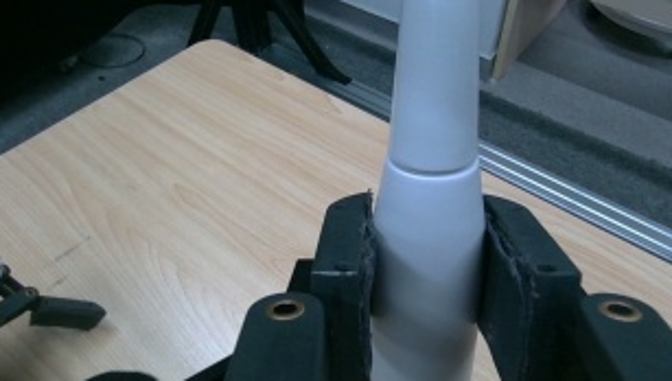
Prompt: What's the camera-distance offset of the point at (670, 202) beyond the point at (482, 235)?
Response: 1028 millimeters

Prompt: Any idea how far the point at (607, 27) is from the point at (583, 206)?
Response: 869 millimeters

Prompt: How far from the camera would you say the point at (355, 362) is?
Response: 77 millimeters

